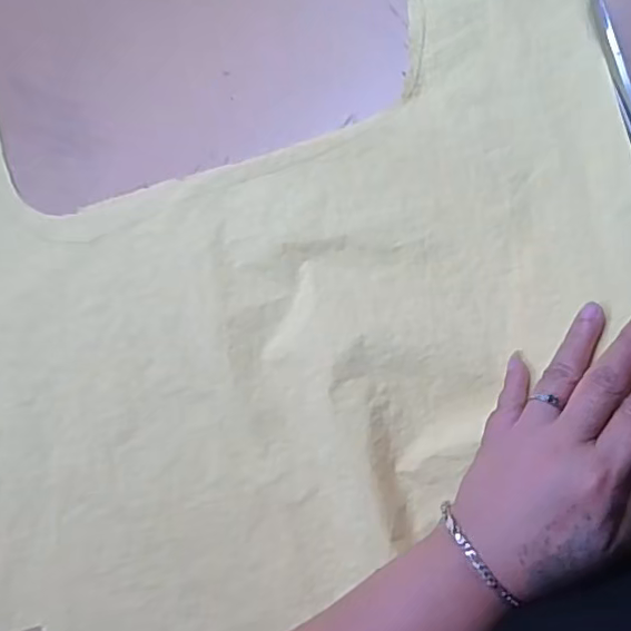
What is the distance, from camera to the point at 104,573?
15.62 inches

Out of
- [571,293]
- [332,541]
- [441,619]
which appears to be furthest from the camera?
[332,541]

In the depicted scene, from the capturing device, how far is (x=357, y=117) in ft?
1.22

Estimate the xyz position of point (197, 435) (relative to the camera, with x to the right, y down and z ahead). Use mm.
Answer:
(-61, 70, 386)

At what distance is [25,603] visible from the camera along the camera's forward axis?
1.352 feet

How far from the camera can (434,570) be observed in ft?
0.89

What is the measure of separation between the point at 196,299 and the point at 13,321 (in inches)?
4.43

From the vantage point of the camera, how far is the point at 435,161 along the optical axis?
1.149ft

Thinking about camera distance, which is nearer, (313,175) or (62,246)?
(313,175)

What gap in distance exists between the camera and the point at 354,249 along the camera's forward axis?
36.3 centimetres

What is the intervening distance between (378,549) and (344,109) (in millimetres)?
247

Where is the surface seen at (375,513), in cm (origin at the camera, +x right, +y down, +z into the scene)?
(3.4, 10.4, 32.8)

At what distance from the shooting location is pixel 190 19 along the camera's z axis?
0.42 metres

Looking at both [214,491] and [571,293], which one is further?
[214,491]

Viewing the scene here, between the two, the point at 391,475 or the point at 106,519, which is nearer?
the point at 391,475

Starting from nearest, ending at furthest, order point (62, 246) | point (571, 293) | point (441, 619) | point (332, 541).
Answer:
point (441, 619), point (571, 293), point (332, 541), point (62, 246)

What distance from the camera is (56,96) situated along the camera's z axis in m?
0.45

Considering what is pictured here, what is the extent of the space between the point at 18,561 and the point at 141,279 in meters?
0.18

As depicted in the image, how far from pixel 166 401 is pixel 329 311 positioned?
11.0 centimetres

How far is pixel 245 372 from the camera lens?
0.38m

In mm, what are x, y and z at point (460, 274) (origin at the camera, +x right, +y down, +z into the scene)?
(82, -22, 340)

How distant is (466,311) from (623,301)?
0.08 m

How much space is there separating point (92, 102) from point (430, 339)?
25.9 centimetres
